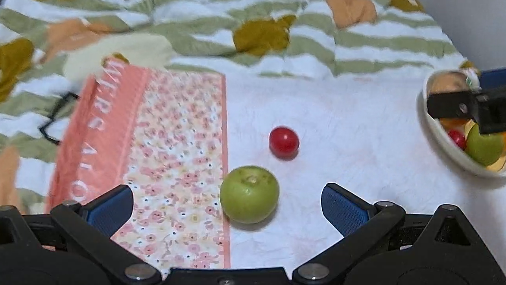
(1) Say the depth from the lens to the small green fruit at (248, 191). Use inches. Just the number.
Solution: 9.2
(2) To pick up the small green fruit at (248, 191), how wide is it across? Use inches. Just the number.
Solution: 1.9
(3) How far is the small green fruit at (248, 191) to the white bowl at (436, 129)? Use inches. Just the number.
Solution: 9.9
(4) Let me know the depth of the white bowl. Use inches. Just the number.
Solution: 11.5
